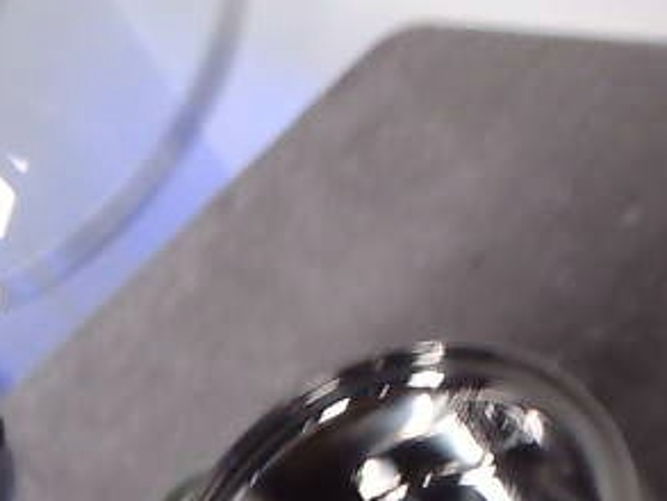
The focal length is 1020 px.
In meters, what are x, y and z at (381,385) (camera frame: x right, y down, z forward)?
(0.025, 0.070, 0.527)

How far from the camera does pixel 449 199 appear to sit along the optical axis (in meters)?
0.853

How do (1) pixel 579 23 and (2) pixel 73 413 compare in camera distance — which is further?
(1) pixel 579 23

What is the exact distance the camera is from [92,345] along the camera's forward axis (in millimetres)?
923

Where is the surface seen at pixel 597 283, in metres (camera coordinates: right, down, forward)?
(0.184, 0.023, 0.709)

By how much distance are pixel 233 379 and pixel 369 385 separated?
0.980 ft

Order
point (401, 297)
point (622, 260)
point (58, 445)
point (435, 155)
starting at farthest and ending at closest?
1. point (435, 155)
2. point (58, 445)
3. point (401, 297)
4. point (622, 260)

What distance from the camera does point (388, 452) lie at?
1.816ft

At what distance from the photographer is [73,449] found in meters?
0.828

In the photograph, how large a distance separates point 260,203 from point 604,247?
36.0 cm

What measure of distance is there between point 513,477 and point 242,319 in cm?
37.0

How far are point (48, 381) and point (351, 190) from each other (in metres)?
0.315

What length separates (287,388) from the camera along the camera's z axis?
2.534ft

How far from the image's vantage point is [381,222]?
86.9cm

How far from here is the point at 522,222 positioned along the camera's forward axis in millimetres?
790

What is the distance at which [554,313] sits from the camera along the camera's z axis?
70.7 cm

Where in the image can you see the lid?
(28,46)

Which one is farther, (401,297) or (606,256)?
(401,297)
